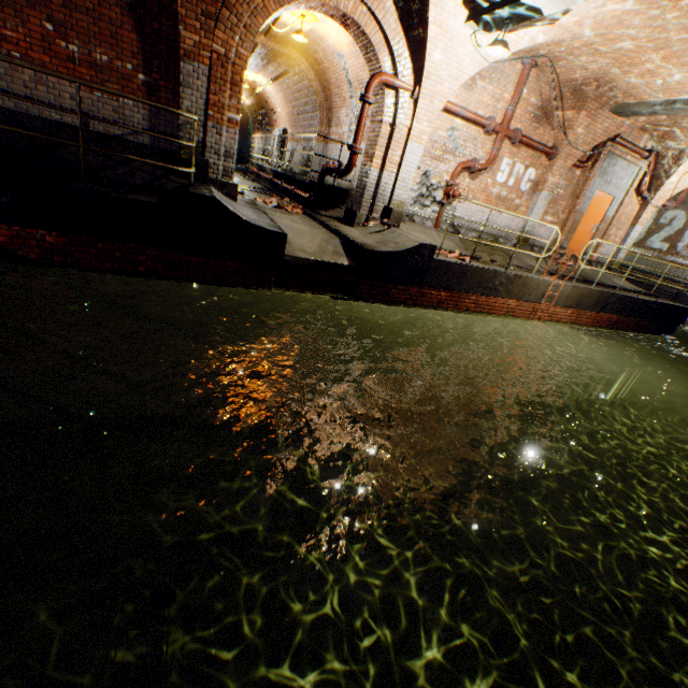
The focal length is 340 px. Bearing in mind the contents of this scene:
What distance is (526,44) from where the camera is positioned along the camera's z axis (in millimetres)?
7203

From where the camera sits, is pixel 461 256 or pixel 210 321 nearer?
pixel 210 321

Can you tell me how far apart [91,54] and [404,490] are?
34.5 feet

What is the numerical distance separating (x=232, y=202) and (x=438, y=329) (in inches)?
225

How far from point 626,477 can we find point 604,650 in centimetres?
673

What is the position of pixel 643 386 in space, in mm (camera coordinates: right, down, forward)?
(15652, 2220, 17984)

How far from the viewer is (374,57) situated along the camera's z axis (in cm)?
762

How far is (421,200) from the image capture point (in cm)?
947

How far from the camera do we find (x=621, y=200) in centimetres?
1212

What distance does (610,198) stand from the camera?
11922 mm

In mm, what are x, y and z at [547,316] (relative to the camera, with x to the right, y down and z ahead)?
(6112, -822, 10320)

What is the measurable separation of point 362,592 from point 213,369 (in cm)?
508

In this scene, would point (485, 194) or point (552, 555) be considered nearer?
point (552, 555)

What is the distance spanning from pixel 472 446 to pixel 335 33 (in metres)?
12.2

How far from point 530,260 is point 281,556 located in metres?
10.9

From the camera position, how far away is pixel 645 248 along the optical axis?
66.9 feet

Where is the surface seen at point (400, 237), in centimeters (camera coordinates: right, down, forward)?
(130, -247, 795)

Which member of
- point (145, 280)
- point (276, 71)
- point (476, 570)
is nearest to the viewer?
point (145, 280)

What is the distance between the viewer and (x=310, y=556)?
21.0 ft

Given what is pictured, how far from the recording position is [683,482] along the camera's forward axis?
39.7ft

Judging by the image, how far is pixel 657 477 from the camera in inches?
459

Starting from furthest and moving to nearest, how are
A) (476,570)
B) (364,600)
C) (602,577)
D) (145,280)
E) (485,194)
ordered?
1. (485,194)
2. (602,577)
3. (476,570)
4. (364,600)
5. (145,280)

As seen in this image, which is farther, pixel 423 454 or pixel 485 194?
pixel 485 194
